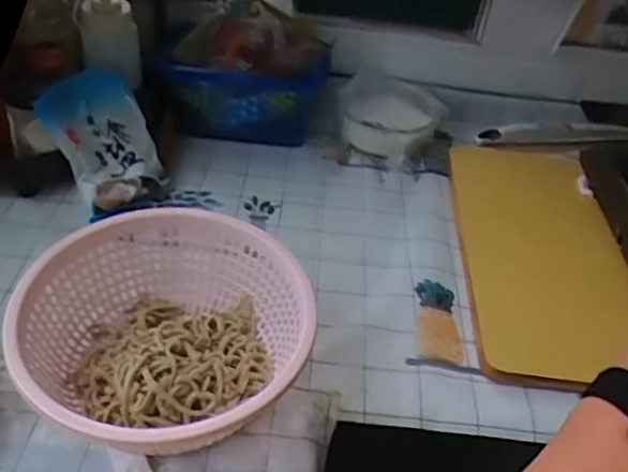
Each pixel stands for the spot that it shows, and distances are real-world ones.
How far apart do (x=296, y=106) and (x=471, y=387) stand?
43.1 cm

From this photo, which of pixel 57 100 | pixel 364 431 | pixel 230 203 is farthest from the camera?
pixel 230 203

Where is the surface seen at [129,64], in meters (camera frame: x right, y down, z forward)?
(-0.227, -0.210, 0.778)

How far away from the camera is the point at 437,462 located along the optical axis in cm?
58.0

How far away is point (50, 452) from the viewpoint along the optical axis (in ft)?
1.69

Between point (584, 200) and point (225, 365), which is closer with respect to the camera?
point (225, 365)

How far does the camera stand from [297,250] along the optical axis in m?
0.71

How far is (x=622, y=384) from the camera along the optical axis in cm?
34.3

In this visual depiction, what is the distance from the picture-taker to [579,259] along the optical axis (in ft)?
2.68

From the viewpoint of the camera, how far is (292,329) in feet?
1.84

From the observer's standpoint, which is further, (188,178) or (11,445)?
(188,178)

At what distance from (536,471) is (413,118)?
65.7cm

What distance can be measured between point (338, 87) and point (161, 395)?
54.0cm

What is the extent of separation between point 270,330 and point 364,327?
9.9 centimetres

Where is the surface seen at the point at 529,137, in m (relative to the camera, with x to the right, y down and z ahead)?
(0.194, -0.088, 0.569)

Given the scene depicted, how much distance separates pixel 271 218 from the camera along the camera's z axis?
0.76 meters

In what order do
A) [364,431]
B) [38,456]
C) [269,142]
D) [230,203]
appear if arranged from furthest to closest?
[269,142], [230,203], [364,431], [38,456]

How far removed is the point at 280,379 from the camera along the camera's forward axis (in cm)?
49.7

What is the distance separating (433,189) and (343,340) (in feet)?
0.96

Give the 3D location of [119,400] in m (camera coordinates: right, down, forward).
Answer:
(-0.156, 0.132, 0.510)

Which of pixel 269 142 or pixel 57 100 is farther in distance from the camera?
pixel 269 142

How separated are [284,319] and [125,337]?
0.474 ft

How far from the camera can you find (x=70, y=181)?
738 mm
